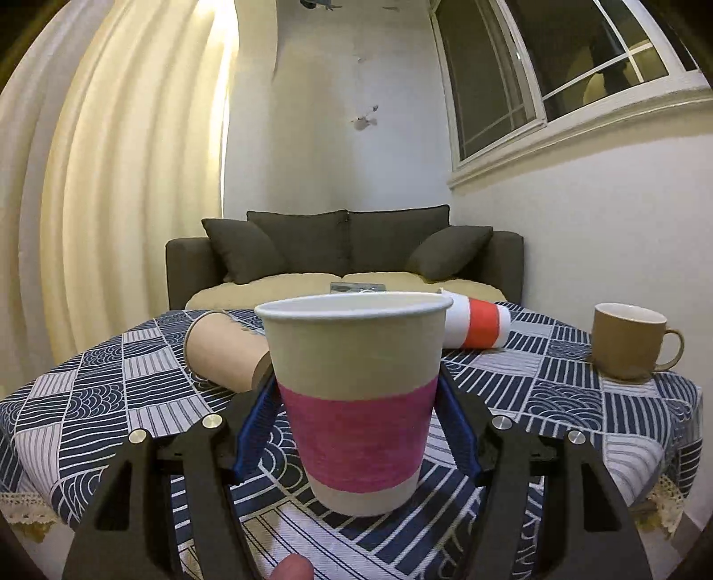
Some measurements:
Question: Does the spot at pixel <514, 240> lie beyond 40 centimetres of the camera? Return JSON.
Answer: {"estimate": true}

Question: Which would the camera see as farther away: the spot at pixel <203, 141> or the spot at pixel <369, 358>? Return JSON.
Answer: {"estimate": "spot at pixel <203, 141>"}

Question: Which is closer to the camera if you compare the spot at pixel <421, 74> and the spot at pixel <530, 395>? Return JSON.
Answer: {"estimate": "spot at pixel <530, 395>"}

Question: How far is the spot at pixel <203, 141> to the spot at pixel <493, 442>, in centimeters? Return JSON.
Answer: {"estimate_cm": 183.1}

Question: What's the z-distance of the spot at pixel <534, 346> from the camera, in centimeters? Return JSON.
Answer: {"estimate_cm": 30.6}

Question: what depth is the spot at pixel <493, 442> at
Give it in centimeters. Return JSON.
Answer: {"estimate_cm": 6.6}

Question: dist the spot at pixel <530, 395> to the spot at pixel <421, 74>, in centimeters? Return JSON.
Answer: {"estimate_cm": 190.1}

